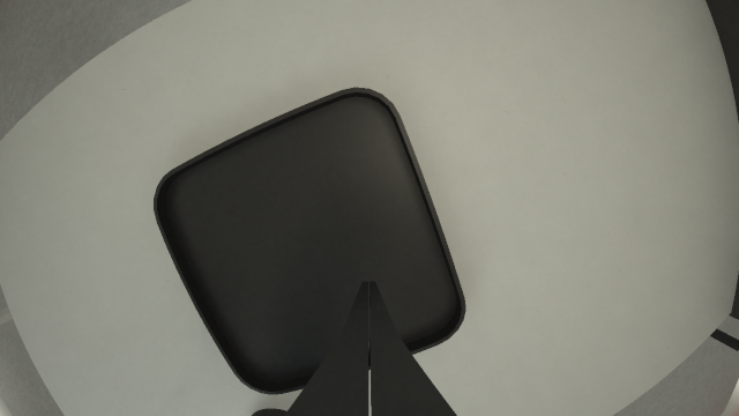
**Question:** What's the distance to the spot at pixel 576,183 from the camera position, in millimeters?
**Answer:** 318

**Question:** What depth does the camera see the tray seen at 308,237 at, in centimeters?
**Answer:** 30.9

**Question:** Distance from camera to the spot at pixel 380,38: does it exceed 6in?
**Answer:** yes

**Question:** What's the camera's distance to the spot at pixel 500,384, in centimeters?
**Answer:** 34.8

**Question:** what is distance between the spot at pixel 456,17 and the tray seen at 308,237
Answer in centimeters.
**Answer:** 28.3

